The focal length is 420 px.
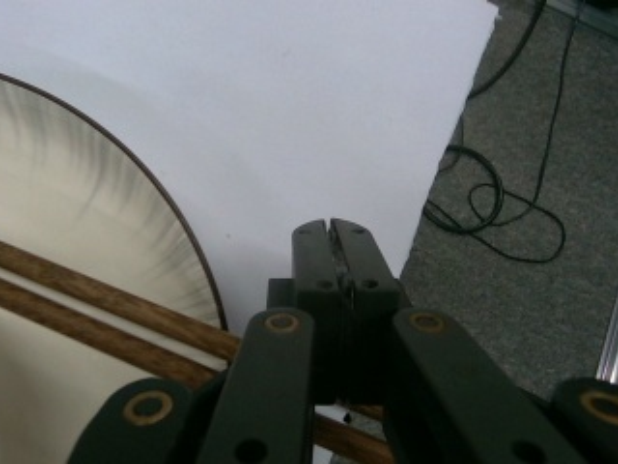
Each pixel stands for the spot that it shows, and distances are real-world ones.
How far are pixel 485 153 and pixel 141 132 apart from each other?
0.856 meters

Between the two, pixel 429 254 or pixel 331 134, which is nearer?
pixel 331 134

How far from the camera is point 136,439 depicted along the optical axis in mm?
50

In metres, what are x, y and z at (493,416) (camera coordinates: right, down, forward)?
(0.023, 0.023, 0.053)

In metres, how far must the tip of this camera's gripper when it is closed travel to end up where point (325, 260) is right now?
0.022

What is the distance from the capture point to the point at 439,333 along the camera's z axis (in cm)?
6.9

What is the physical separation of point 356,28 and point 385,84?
0.025 metres

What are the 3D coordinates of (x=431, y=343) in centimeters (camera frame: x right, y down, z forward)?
(1.9, 1.8, 6.7)

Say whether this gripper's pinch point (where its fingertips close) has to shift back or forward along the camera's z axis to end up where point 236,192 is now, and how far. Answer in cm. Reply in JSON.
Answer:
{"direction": "forward", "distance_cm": 3.6}

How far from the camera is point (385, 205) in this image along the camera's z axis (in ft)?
0.507

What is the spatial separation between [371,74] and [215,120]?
0.063 meters

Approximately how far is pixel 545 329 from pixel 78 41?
3.041ft

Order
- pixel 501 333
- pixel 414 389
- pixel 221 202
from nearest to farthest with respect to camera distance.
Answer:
pixel 414 389 < pixel 221 202 < pixel 501 333

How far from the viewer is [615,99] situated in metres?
0.956

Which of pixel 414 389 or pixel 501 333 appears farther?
pixel 501 333

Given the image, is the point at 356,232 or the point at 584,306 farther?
the point at 584,306

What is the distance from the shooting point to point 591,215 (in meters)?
0.902

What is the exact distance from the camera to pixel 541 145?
35.70 inches

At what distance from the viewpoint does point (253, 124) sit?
0.153 meters

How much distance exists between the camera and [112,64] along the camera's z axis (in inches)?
6.04

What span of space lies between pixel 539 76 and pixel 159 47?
997 mm

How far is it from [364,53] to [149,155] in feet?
0.297

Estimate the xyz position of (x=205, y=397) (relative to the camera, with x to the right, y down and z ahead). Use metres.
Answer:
(-0.015, 0.025, 0.062)

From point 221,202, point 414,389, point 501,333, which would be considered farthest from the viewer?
point 501,333

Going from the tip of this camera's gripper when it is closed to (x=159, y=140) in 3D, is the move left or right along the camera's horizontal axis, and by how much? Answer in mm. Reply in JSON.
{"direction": "left", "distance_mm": 59}

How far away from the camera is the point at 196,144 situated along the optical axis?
0.150 meters

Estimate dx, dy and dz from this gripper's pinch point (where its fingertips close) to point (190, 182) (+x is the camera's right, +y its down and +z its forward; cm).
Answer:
(-4.7, -2.6, 3.5)
